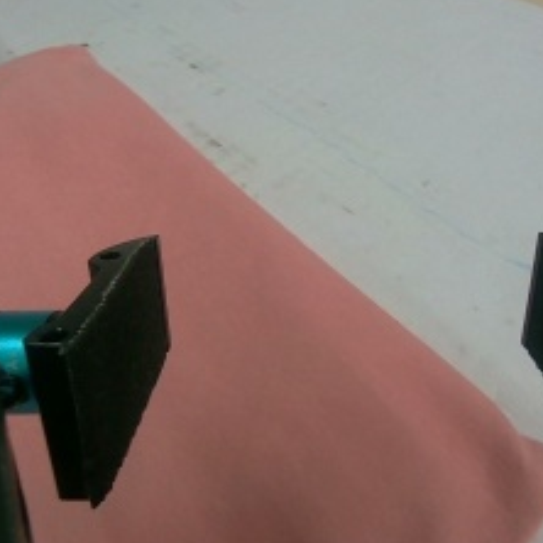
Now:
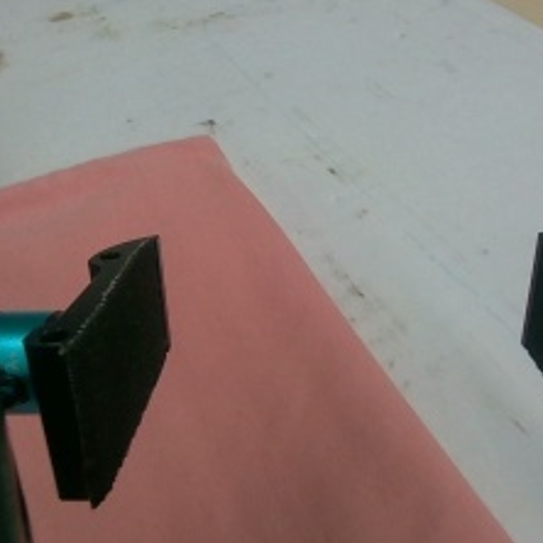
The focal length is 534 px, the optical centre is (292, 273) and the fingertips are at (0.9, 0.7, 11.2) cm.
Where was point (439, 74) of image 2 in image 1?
out of view
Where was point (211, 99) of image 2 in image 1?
[84, 28]
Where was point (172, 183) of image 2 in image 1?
[53, 92]
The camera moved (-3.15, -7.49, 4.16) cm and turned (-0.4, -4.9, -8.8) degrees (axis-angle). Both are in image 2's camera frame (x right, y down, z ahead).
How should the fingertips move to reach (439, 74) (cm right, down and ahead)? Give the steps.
In image 1: out of view, so can't triangulate
Estimated depth ≈ 32.4 cm
Right of the camera = (x - centre x) · depth / focal length = (439 - 292) · 32.4 / 534 = 8.9 cm
Down from the camera = (y - centre y) · depth / focal length = (74 - 273) · 32.4 / 534 = -12.1 cm
From the fingertips = (right, down, depth) - fingertips = (8.9, -12.1, 32.4) - (0.9, 0.7, 11.2) = (8.0, -12.8, 21.2) cm
Between the fingers? no
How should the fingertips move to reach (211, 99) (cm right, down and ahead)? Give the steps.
In image 1: (84, 28)
Lens distortion: small
Corrected for the turn = (84, 28) rotated by (0.4, 4.9, 8.8) degrees = (173, 5)
Shift in y = 5 - 99 = -94 px
Pixels from centre = 5 - 273 = -268 px
Depth = (focal length · move down - pixels from centre · move ahead) / shift = (534 · (-7.49) - (-268) · 4.16) / (-94) = (-3999.66 - (-1114.88)) / (-94) = -2884.78 / (-94) = 30.7 cm
Right of the camera = (x - centre x) · depth / focal length = (211 - 292) · 30.7 / 534 = -4.7 cm
Down from the camera = (y - centre y) · depth / focal length = (99 - 273) · 30.7 / 534 = -10.0 cm
From the fingertips = (right, down, depth) - fingertips = (-4.7, -10.0, 30.7) - (0.9, 0.7, 11.2) = (-5.6, -10.7, 19.5) cm
Between the fingers? no
